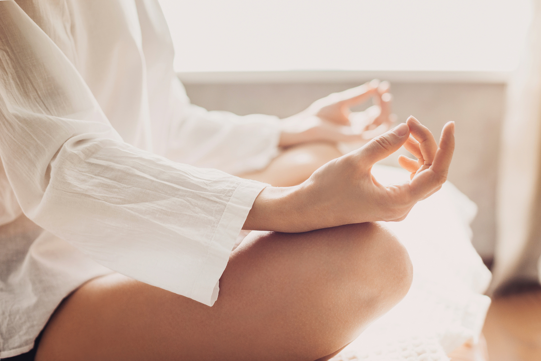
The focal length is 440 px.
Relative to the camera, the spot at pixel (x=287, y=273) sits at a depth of 45.7cm.
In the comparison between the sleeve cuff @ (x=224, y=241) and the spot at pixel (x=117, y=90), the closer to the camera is the sleeve cuff @ (x=224, y=241).
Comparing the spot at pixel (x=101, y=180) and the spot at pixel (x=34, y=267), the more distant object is the spot at pixel (x=34, y=267).
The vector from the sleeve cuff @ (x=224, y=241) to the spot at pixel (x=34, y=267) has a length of 25.5cm.
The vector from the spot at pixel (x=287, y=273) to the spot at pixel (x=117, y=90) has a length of 35.2cm.
